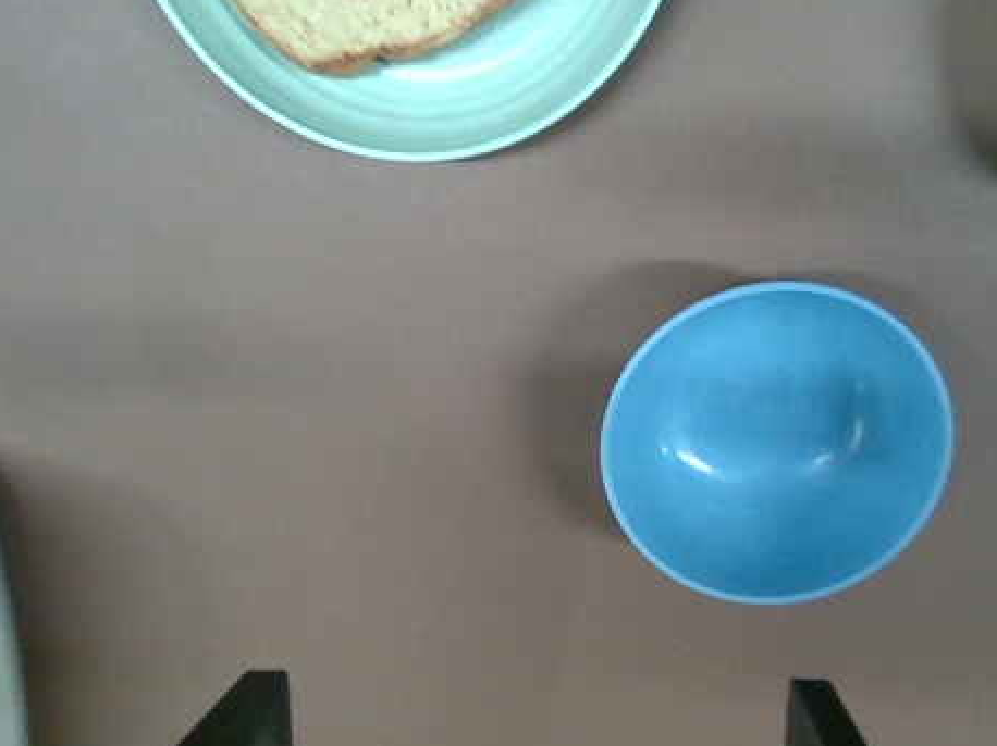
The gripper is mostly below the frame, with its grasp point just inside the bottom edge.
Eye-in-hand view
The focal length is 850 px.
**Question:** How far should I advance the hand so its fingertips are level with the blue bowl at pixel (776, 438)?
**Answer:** 0.211 meters

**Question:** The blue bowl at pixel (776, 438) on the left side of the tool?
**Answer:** no

